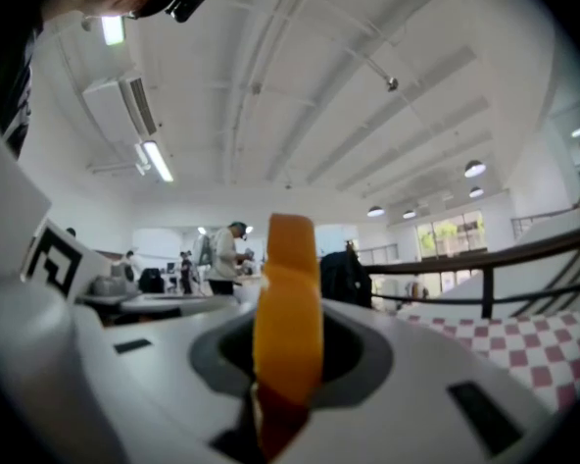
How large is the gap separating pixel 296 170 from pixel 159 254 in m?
4.509

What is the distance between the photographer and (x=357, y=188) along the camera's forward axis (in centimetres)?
402.4

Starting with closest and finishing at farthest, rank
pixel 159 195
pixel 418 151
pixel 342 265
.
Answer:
pixel 342 265
pixel 418 151
pixel 159 195

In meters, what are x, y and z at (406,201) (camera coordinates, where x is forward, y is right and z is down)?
(4.039, 3.779, -0.989)

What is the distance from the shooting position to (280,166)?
306.2cm

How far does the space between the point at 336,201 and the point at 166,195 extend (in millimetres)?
4622

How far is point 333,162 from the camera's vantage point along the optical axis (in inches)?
117.27

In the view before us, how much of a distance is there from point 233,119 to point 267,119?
1.759 feet

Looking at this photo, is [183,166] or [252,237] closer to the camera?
[183,166]

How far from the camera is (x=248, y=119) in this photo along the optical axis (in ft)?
5.740

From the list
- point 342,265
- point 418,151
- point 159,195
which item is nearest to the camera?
point 342,265

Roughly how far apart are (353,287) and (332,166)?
3025mm

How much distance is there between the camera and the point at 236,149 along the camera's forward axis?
2.306m

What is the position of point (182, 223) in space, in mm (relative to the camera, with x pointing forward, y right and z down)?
(3115, -2578, -209)

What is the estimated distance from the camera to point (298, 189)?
395.3 cm

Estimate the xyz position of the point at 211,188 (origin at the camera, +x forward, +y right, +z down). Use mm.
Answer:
(3334, -1948, -1062)

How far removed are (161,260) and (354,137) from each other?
5.751 m

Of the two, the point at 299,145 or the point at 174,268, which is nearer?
the point at 299,145

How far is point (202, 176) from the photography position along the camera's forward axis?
3070 mm

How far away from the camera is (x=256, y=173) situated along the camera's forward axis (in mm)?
3351

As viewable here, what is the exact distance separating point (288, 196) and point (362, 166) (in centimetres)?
204.2

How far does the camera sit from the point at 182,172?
2.767 m

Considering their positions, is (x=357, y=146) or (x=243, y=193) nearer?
(x=357, y=146)
